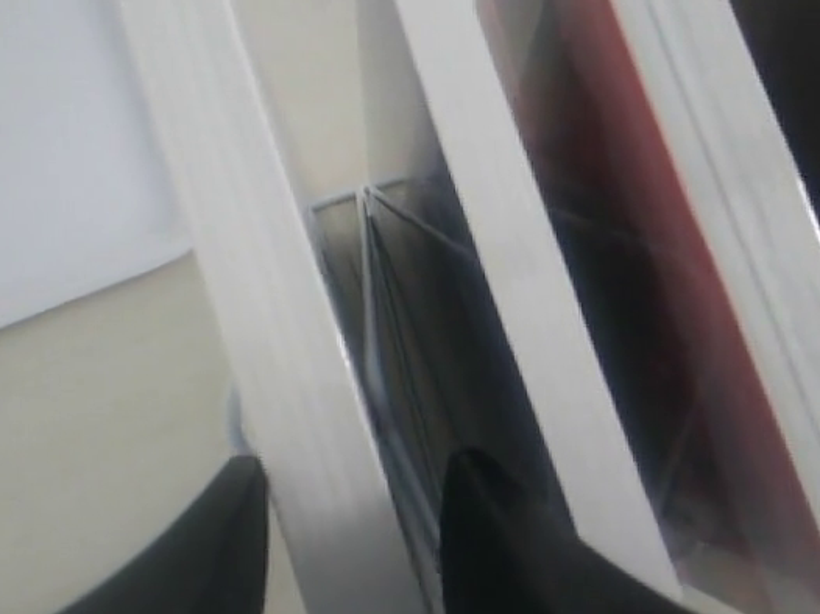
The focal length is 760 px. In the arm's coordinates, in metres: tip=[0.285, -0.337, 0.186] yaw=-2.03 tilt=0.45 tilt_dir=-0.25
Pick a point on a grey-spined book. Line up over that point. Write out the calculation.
Grey-spined book: at (296, 390)
Going straight down, the gripper lands at: (366, 543)
Offset right in the image ≈ -0.011 m
Offset up in the image ≈ 0.024 m
Image right, in the arm's axes = (cos(yaw), sin(yaw)) = (cos(-2.03), sin(-2.03)) = (-0.443, -0.896)
Image up, in the arm's axes = (-sin(yaw), cos(yaw)) = (0.896, -0.443)
Move = offset right × image right + offset up × image up = -0.011 × (-0.443, -0.896) + 0.024 × (0.896, -0.443) = (0.026, -0.001) m
Target = tip + move = (0.285, -0.337) + (0.026, -0.001) = (0.311, -0.338) m
Distance to move = √(0.026² + (-0.001)²) = 0.026 m
Already lined up (within 0.02 m)? 0.026 ≥ 0.02, so no
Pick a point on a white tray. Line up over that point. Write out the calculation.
White tray: at (0, 155)
Going straight down, the gripper lands at: (366, 543)
Offset right in the image ≈ -0.187 m
Offset up in the image ≈ 0.135 m
Image right, in the arm's axes = (cos(yaw), sin(yaw)) = (cos(-2.03), sin(-2.03)) = (-0.443, -0.896)
Image up, in the arm's axes = (-sin(yaw), cos(yaw)) = (0.896, -0.443)
Move = offset right × image right + offset up × image up = -0.187 × (-0.443, -0.896) + 0.135 × (0.896, -0.443) = (0.204, 0.108) m
Target = tip + move = (0.285, -0.337) + (0.204, 0.108) = (0.489, -0.229) m
Distance to move = √(0.204² + 0.108²) = 0.231 m
Already lined up (within 0.02 m)? 0.231 ≥ 0.02, so no
